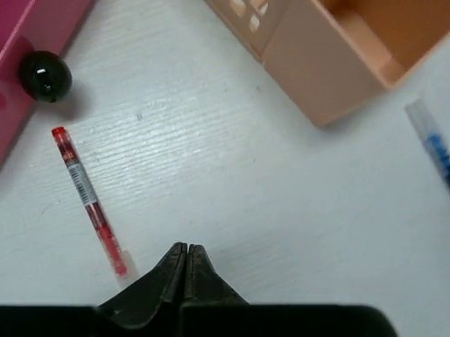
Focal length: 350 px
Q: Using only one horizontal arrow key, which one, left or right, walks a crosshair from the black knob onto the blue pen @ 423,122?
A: right
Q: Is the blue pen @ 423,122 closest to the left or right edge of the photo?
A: right
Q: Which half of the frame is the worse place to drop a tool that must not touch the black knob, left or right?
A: left
